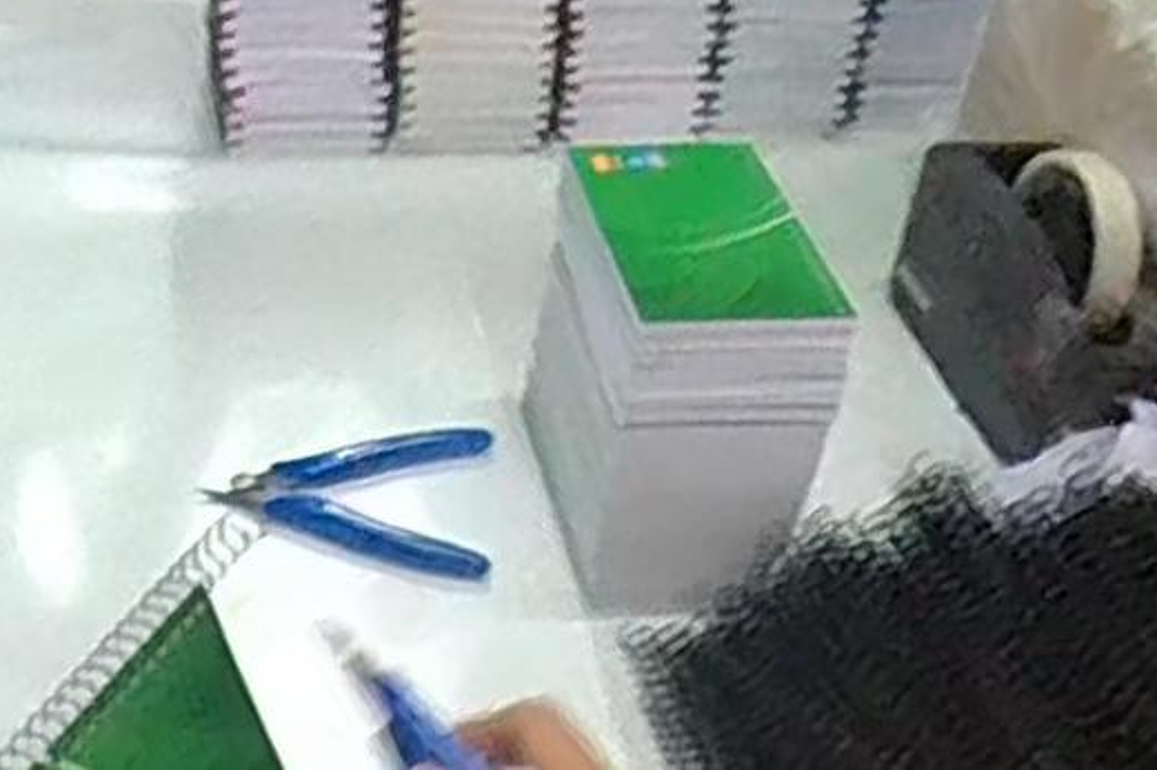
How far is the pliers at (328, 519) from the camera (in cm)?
63.8
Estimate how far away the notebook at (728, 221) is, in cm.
58.8
